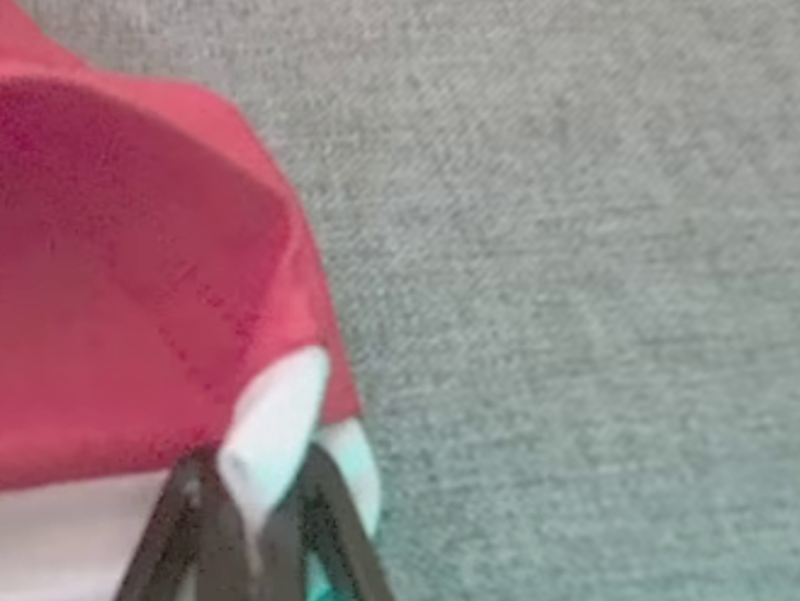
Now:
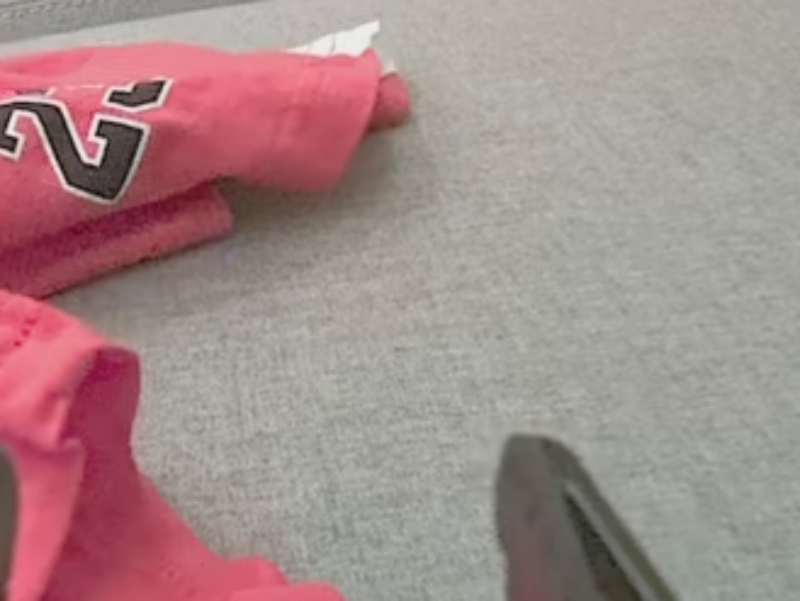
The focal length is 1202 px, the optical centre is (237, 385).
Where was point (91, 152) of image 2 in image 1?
out of view
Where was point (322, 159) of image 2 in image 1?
out of view
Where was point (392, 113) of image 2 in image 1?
out of view
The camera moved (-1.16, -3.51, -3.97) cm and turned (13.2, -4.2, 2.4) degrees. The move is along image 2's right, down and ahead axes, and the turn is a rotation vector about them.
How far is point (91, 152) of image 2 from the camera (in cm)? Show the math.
Same point in image 1: out of view, so can't triangulate
Estimated depth ≈ 23.0 cm
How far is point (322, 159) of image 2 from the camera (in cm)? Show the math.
Same point in image 1: out of view, so can't triangulate
Estimated depth ≈ 24.9 cm
